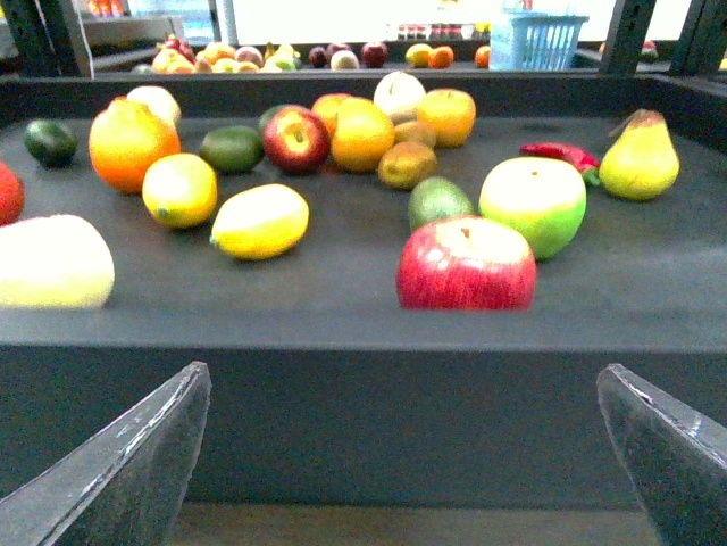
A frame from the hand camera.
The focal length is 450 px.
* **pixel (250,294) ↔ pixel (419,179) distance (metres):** 0.262
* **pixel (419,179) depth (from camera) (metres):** 0.517
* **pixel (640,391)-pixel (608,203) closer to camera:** pixel (640,391)
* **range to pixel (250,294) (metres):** 0.342
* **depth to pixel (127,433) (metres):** 0.074
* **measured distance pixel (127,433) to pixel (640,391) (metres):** 0.094
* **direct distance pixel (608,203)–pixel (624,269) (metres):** 0.154
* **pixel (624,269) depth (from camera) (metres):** 0.362
